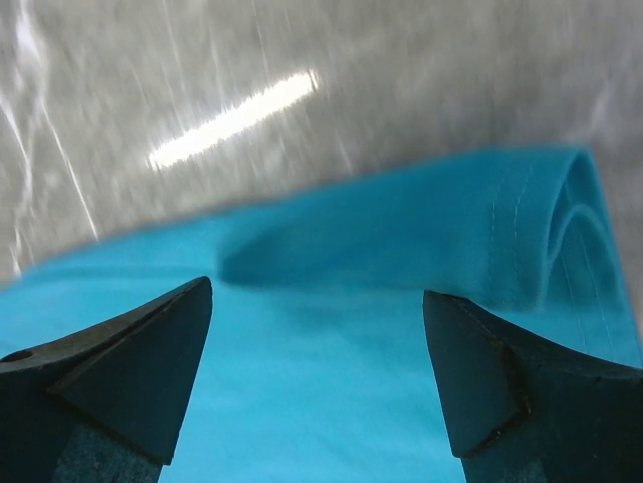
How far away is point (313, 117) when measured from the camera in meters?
0.137

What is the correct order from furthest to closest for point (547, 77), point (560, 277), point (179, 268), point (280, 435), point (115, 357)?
point (280, 435)
point (179, 268)
point (560, 277)
point (547, 77)
point (115, 357)

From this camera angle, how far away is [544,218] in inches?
4.90

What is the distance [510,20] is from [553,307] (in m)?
0.097

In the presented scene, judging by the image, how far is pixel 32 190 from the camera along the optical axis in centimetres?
17.9

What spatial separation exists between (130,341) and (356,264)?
0.278 ft

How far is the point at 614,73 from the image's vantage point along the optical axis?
11.3cm

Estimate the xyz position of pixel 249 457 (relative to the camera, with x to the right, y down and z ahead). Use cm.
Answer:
(-4.6, 12.4, 22.4)

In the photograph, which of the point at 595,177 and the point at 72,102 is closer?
the point at 595,177

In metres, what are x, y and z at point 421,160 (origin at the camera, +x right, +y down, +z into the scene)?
(0.031, -0.027, 0.135)

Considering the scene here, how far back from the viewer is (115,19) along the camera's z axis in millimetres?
138

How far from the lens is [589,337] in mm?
144

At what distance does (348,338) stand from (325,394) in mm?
38

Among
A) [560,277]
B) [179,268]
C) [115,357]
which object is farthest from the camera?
[179,268]

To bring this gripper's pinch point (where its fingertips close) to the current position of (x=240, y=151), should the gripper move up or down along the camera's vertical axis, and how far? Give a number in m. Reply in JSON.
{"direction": "up", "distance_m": 0.052}

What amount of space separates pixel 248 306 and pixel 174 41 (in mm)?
106

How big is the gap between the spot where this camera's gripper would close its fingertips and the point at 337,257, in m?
0.015

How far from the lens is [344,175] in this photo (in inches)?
5.64

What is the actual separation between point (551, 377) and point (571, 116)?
0.300ft

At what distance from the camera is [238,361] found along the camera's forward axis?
0.624 ft

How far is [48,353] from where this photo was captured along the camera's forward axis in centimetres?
7.7

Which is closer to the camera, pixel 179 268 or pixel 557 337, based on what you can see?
pixel 557 337

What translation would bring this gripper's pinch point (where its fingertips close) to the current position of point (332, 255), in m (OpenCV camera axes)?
(0.006, -0.013, 0.003)

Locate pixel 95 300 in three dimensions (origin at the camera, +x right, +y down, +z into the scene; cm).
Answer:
(-11.7, 3.0, 19.6)

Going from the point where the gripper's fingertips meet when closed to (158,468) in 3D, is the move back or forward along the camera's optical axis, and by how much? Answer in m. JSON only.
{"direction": "back", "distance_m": 0.045}

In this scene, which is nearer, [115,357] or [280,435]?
[115,357]

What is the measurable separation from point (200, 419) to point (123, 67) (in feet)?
0.590
